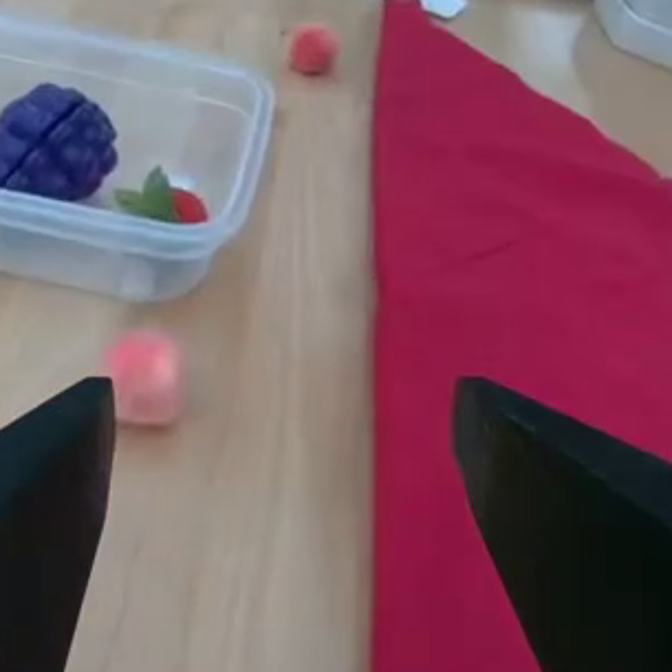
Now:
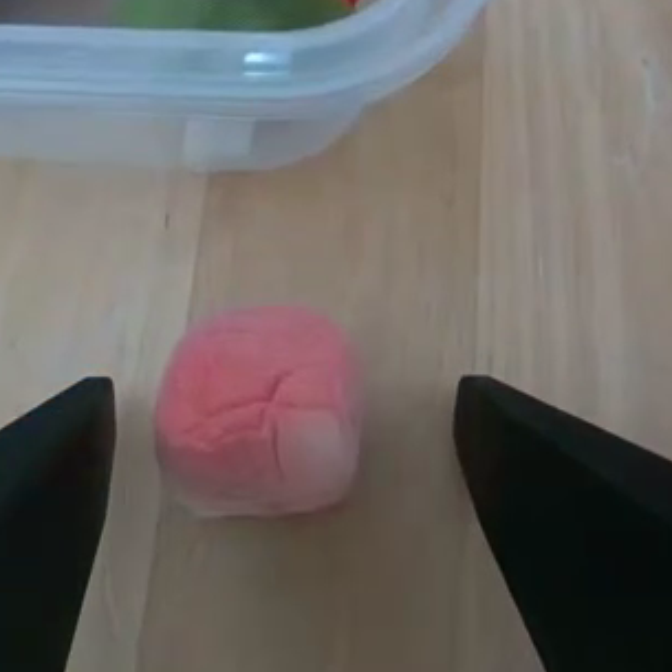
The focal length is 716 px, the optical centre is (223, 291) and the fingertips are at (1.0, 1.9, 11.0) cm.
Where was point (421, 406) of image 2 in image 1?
[211, 411]
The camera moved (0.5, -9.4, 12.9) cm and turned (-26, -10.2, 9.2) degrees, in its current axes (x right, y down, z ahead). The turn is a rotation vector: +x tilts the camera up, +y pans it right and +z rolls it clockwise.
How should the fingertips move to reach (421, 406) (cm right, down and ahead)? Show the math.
In image 1: (211, 411)
Lens distortion: small
With the camera's turn undone = (211, 411) rotated by (26, 10.2, -9.2) degrees = (336, 69)
Disparity in y = 69 - 406 = -337 px
Pixels from centre = 69 - 291 = -222 px
Depth = (focal length * move down - pixels from centre * move ahead) / disparity = (716 * (-9.4) - (-222) * 12.9) / (-337) = (-6730.4 - (-2863.8)) / (-337) = -3866.6 / (-337) = 11.5 cm
Right of the camera = (x - centre x) * depth / focal length = (421 - 223) * 11.5 / 716 = 3.2 cm
Down from the camera = (y - centre y) * depth / focal length = (406 - 291) * 11.5 / 716 = 1.8 cm
Offset = (right, down, depth) - fingertips = (3.2, 1.8, 11.5) - (1.0, 1.9, 11.0) = (2.2, -0.1, 0.5) cm
Between the fingers? maybe
